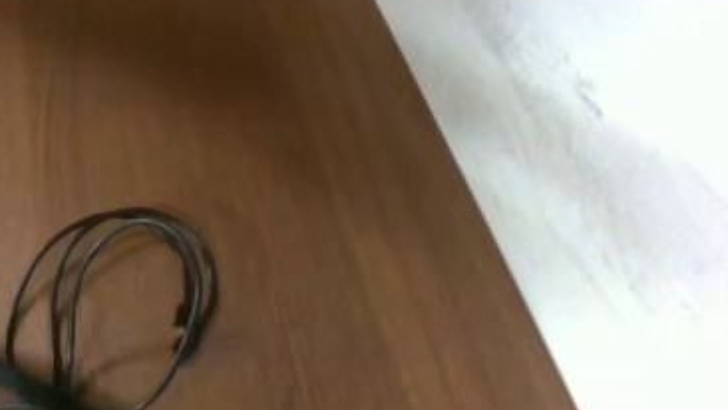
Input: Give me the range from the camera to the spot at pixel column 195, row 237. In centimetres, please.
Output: Roughly 56.5 centimetres.
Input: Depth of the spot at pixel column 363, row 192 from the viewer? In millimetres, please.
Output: It's roughly 657 millimetres from the lens.
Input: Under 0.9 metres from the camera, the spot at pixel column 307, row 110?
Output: Yep
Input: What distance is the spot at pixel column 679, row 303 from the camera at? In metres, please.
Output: The camera is 0.490 metres from the spot at pixel column 679, row 303.
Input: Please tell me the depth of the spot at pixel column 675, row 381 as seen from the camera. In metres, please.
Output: Roughly 0.495 metres.
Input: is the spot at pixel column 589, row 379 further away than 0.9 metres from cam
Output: Nope
